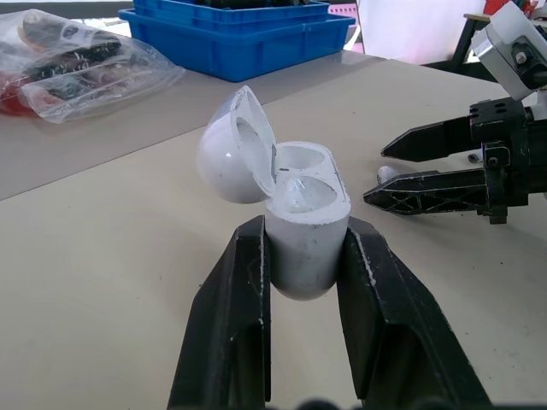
Seen from the camera, pixel (311, 45) lies further off than pixel (526, 176) by about 38 cm.
The estimated depth of the earbud case near (306, 231) from the camera is 7 cm.
The picture puts pixel (346, 81) at a depth of 50 cm.
Of the two, pixel (386, 210) and pixel (38, 69), the one nearest the camera is pixel (386, 210).
Of pixel (280, 97) and pixel (505, 366), the more distant from the viewpoint is pixel (280, 97).
Measured in 3D, the distance from the earbud case near (306, 231) to pixel (311, 45) is 56 cm.
